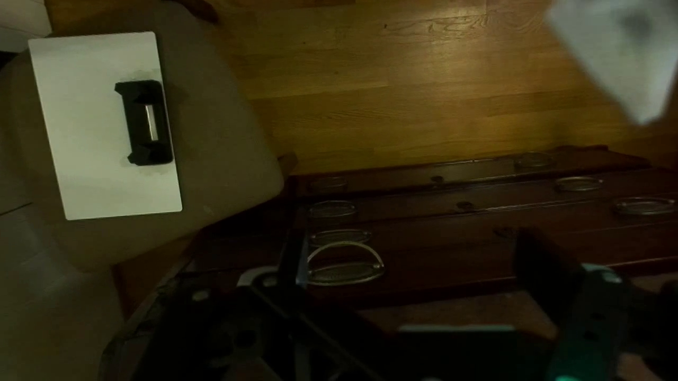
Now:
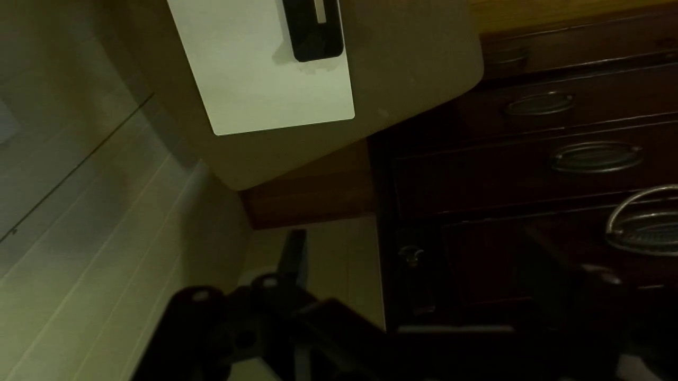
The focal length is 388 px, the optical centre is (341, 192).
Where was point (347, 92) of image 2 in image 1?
[175, 190]
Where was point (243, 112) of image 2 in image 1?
[93, 201]
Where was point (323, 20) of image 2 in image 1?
[155, 138]
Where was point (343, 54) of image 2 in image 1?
[172, 162]
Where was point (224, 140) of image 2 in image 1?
[74, 224]
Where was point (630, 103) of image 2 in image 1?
[390, 212]
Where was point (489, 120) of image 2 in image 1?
[293, 220]
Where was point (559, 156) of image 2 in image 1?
[314, 237]
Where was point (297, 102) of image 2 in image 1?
[137, 196]
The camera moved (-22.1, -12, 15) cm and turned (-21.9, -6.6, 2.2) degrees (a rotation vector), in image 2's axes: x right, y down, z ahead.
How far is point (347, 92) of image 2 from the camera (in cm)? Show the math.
Same point in image 1: (175, 190)
Lens distortion: small
Without the rotation = (175, 190) rotated by (21.9, 6.6, -2.2) degrees = (213, 43)
Parallax in x = 213 - 347 = -134 px
Pixels from centre = 213 - 341 = -128 px
Depth = (focal length * move right - pixels from centre * move ahead) / parallax = (388 * (-22.1) - (-128) * 15) / (-134) = (-8574.8 - (-1920)) / (-134) = -6654.8 / (-134) = 49.7 cm
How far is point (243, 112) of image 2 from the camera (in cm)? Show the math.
Same point in image 1: (93, 201)
Lens distortion: small
Without the rotation = (93, 201) rotated by (21.9, 6.6, -2.2) degrees = (137, 60)
Parallax in x = 137 - 243 = -106 px
Pixels from centre = 137 - 341 = -204 px
Depth = (focal length * move right - pixels from centre * move ahead) / parallax = (388 * (-22.1) - (-204) * 15) / (-106) = (-8574.8 - (-3060)) / (-106) = -5514.8 / (-106) = 52.0 cm
